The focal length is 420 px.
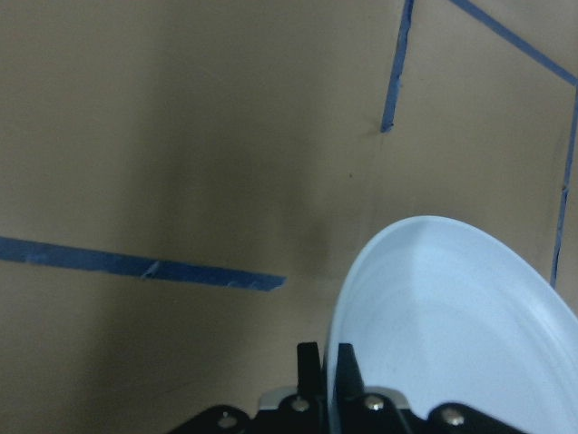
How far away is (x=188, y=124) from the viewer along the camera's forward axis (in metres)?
0.205

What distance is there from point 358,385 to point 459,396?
0.102 metres

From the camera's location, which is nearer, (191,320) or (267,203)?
(191,320)

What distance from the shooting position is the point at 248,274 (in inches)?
8.71

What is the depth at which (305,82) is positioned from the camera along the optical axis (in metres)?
0.240

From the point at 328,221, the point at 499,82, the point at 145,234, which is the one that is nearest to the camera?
the point at 145,234

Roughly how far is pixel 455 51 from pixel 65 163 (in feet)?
0.871

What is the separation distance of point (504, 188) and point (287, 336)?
21.7 centimetres

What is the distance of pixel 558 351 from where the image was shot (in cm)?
21.8

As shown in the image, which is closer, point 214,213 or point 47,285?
point 47,285

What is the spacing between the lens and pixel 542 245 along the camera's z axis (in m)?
0.360

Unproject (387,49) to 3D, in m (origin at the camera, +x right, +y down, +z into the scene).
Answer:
(0.064, -0.108, 0.271)

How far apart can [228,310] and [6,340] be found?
0.095 metres

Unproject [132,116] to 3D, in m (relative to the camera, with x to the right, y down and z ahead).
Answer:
(-0.071, -0.046, 0.192)

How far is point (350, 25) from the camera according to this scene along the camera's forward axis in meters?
0.256

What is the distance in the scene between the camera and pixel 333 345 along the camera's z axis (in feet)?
0.487

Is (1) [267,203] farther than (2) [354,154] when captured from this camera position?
No

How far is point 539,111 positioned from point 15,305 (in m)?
0.393

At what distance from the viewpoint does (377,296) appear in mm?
198

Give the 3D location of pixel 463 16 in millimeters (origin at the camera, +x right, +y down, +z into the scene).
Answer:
(127, -146, 306)

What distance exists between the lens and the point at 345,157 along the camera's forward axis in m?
0.254

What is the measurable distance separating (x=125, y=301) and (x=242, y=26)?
0.149 metres

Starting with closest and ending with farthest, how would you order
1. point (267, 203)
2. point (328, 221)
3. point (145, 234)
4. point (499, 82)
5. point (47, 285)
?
point (47, 285), point (145, 234), point (267, 203), point (328, 221), point (499, 82)
